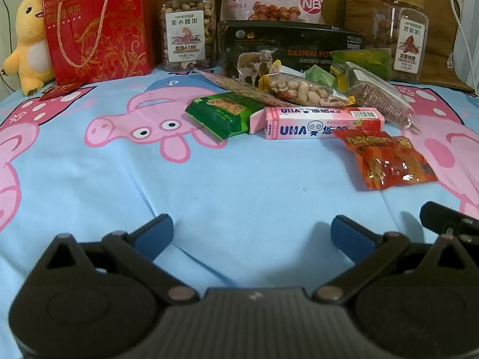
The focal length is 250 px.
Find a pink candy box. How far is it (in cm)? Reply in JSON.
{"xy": [323, 123], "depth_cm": 21.3}
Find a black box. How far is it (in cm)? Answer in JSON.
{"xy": [283, 46], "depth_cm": 29.2}
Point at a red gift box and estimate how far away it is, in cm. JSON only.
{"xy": [97, 25], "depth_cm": 30.8}
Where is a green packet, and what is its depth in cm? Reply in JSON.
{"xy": [222, 116], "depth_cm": 21.1}
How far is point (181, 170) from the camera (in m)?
0.183
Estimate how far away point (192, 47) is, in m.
0.372
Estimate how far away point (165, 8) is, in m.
0.333
